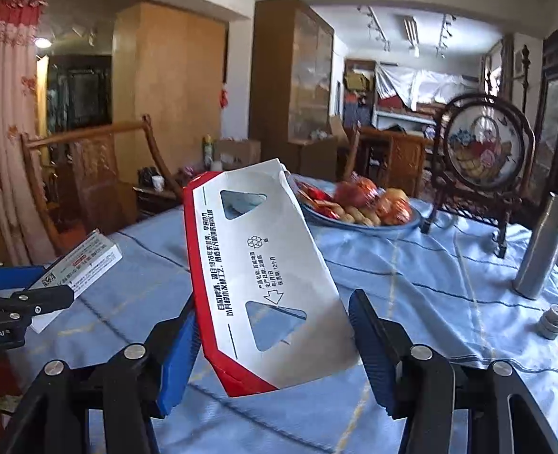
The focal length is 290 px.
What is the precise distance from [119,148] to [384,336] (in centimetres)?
246.2

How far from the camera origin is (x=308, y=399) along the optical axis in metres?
0.251

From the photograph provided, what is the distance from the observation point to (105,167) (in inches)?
35.48

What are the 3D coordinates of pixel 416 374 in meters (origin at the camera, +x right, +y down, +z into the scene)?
(0.039, 0.043, 0.070)

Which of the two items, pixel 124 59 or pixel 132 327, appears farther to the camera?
pixel 124 59

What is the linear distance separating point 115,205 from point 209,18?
2.158m

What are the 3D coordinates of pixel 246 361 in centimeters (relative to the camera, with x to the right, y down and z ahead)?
(-1.3, 5.1, 10.3)

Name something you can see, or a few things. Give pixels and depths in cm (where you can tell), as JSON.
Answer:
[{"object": "stand", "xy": [483, 149], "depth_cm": 55.2}, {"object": "grey bottle", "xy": [540, 249]}, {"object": "fruit plate", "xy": [355, 206], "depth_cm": 69.2}, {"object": "medicine box", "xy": [81, 266], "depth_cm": 21.8}]

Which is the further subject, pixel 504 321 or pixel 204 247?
pixel 504 321

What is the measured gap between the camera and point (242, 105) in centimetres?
259.4

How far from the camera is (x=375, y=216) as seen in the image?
2.120 ft

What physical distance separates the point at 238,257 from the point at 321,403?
0.203 metres

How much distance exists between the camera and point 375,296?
0.415 m

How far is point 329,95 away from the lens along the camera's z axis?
3.280 m

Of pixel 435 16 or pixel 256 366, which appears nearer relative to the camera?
pixel 256 366

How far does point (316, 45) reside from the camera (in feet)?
8.638

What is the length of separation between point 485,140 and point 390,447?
656mm

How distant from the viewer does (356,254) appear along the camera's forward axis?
1.747ft
